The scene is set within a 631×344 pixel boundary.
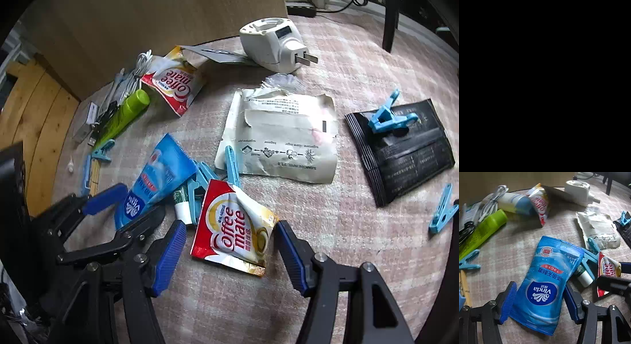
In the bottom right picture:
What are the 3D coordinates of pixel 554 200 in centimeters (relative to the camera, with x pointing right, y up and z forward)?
(2.6, 14.8, 21.5)

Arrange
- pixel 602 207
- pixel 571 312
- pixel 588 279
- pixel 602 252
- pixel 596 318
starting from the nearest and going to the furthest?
pixel 596 318 < pixel 571 312 < pixel 588 279 < pixel 602 252 < pixel 602 207

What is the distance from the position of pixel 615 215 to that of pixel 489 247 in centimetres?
35.7

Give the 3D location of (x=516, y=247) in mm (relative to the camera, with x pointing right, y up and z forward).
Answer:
(-48, 19, 160)

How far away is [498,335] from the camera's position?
0.04 meters

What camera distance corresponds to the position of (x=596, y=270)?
5.63 inches

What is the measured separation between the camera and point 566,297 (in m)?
0.10

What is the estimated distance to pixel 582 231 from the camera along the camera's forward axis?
179mm

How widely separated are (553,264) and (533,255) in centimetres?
4.6

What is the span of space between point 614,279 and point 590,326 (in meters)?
0.07

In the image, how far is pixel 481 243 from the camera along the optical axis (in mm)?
153

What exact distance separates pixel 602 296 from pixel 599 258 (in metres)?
0.06

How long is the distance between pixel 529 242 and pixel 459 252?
151 mm

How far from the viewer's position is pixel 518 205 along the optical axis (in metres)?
0.16

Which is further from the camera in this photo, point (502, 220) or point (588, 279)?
point (502, 220)

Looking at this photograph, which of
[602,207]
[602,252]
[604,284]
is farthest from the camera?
[602,207]

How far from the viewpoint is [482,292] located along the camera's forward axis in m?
0.13

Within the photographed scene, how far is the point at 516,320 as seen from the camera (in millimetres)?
116

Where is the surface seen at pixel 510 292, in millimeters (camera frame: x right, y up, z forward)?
(-35, -35, 89)

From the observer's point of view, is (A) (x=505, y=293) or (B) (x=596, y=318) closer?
(B) (x=596, y=318)

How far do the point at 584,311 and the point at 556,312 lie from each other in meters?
0.04

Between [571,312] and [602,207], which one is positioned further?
[602,207]

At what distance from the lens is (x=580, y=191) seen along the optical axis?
0.17 metres
